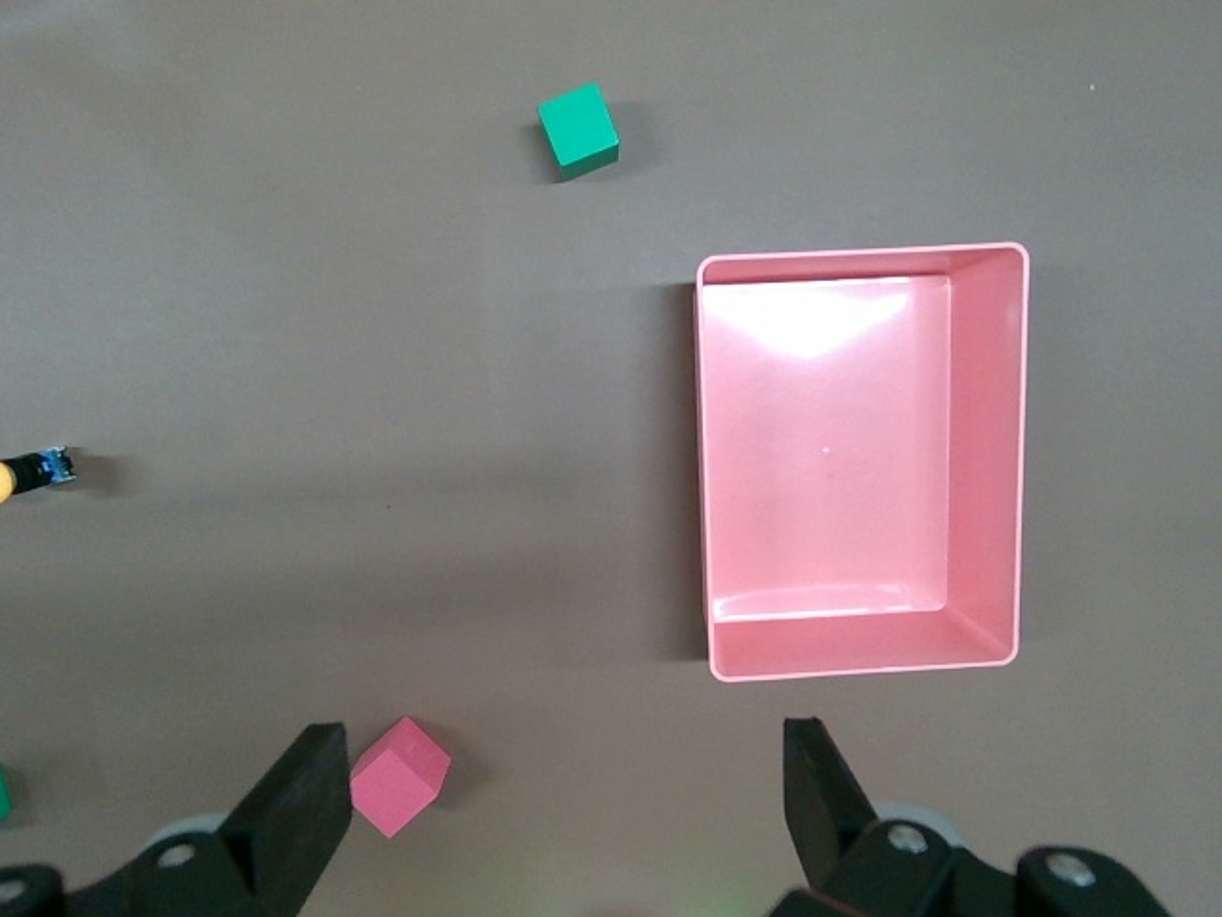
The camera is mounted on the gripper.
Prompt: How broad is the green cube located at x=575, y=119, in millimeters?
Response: 48

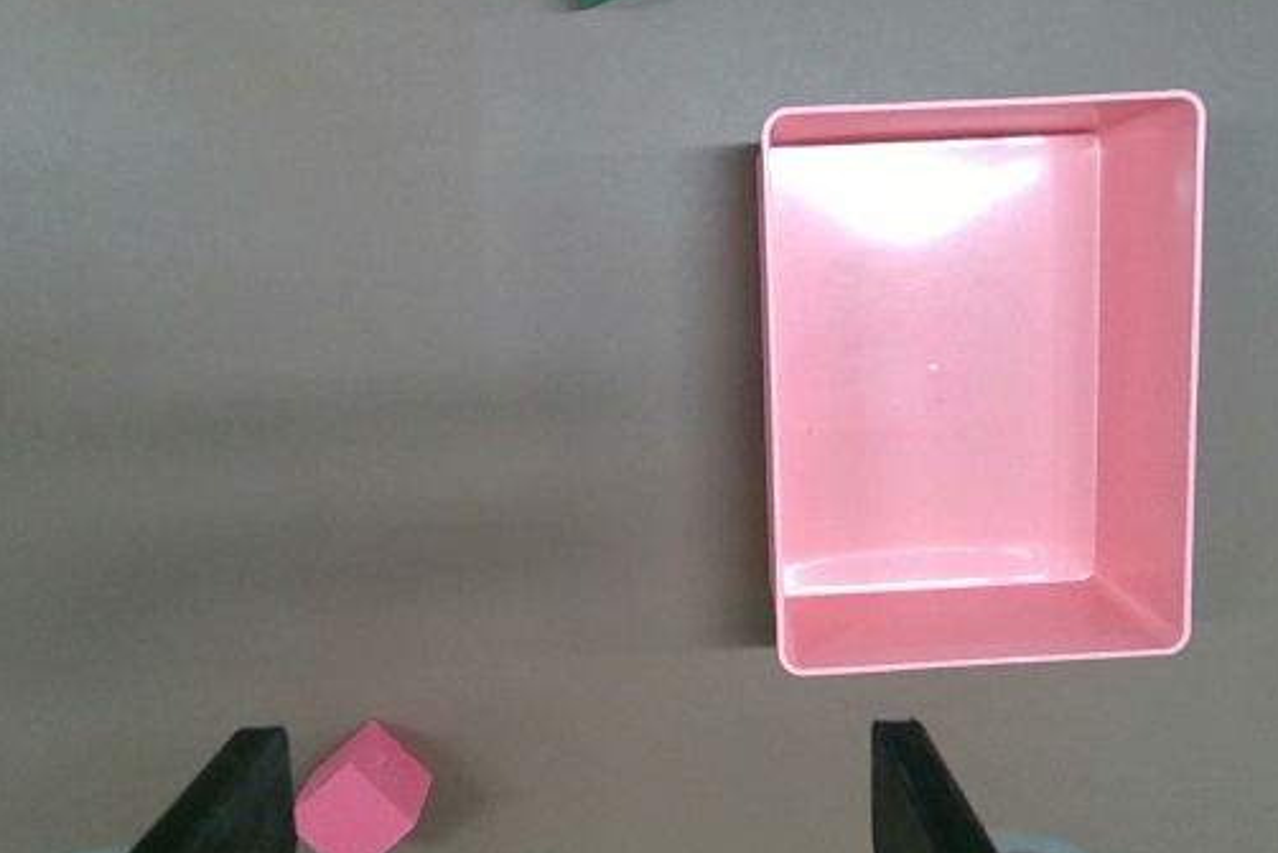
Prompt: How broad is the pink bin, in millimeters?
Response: 251

